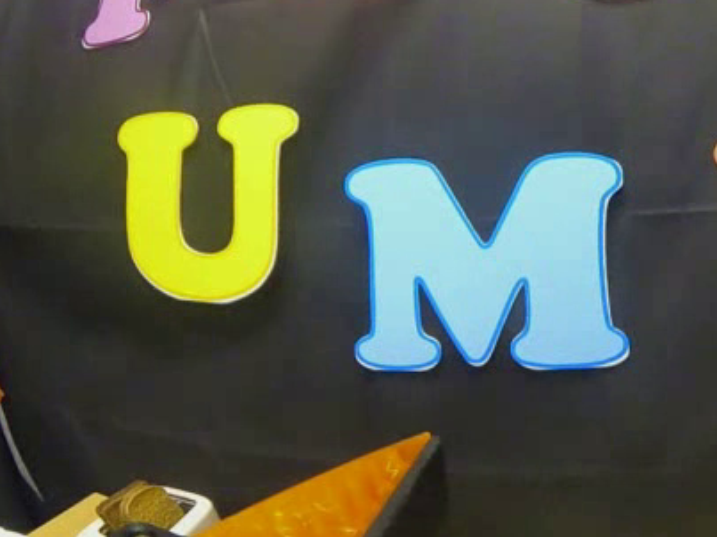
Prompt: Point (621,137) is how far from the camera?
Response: About 0.598 m

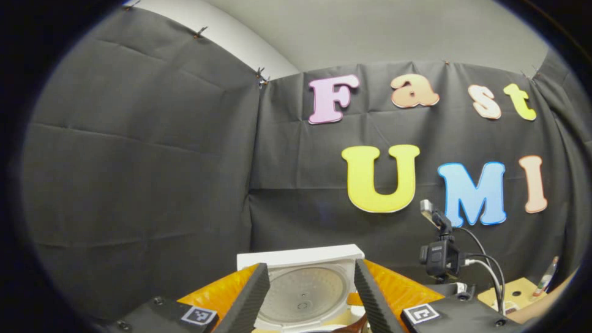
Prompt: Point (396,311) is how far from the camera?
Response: About 0.063 m

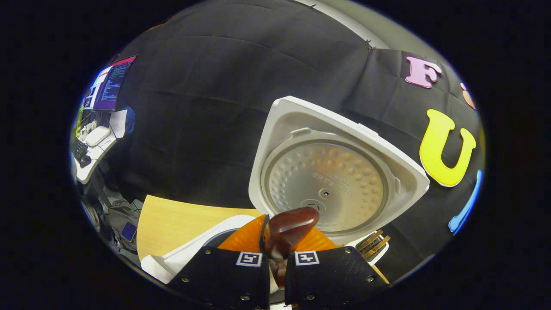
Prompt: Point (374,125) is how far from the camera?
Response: About 0.523 m

